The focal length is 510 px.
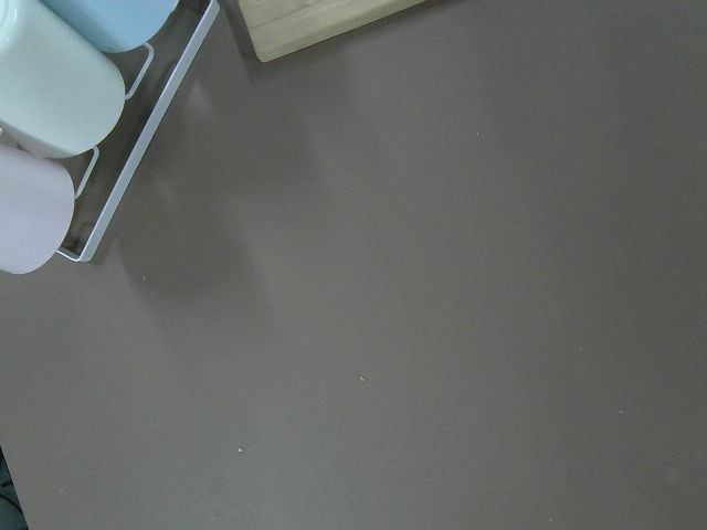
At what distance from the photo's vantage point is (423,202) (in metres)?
0.382

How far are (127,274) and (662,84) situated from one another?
422 millimetres

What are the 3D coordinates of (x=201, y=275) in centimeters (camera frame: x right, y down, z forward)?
(-11.8, 0.6, 39.8)

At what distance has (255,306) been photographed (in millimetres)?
395

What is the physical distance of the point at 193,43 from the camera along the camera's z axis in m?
0.388

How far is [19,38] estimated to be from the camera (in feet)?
0.817

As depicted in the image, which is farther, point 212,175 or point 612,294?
point 212,175

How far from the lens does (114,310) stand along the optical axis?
15.94 inches

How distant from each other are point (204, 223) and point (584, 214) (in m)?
0.283

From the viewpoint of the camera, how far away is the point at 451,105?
0.379 m

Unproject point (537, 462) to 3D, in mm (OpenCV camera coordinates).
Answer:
(135, 143, 377)

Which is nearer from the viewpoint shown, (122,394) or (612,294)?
(612,294)

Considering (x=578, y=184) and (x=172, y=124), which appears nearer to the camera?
(x=578, y=184)

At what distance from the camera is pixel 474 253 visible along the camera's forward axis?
0.379m

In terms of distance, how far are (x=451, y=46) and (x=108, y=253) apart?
30.6cm

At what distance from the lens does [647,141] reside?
0.367m

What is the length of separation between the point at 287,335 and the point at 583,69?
29.2 cm

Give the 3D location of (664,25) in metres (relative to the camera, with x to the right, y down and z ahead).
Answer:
(0.222, -0.173, 0.365)

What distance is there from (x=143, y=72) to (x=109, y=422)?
10.81 inches

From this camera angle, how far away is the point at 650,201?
367 millimetres

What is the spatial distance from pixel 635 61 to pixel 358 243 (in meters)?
0.238
